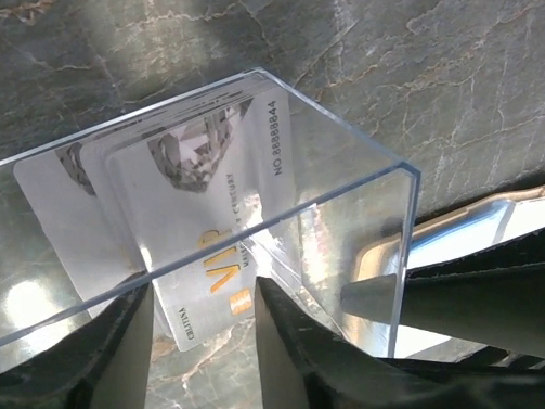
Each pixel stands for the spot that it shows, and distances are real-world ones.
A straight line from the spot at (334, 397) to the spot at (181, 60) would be 0.10 m long.
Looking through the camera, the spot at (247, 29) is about 0.13 m away.
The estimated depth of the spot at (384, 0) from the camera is 0.15 m.
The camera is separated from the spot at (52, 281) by 0.14 m.
